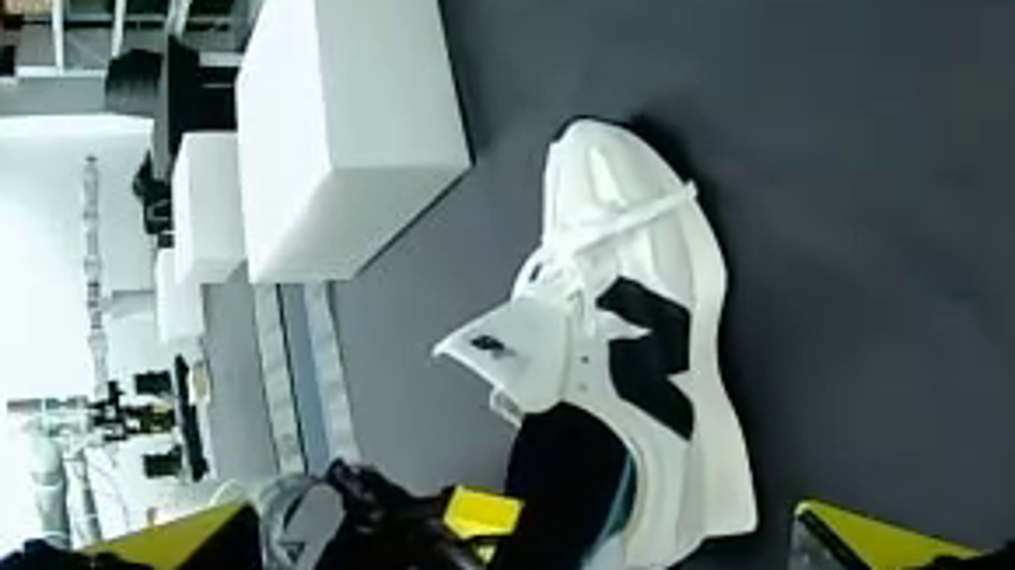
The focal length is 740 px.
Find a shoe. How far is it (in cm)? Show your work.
Pixel: (603, 330)
Edge pixels: (542, 237), (742, 532)
Size in the image = √((742 - 542)² + (532 - 237)²) = 356 px
True size ≈ 21.3 cm
Depth = focal length · true size / size in the image = 740 · 21.3 / 356 = 44.3 cm
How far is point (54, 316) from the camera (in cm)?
409.6
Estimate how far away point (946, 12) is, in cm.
29.5
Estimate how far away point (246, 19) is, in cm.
442.0
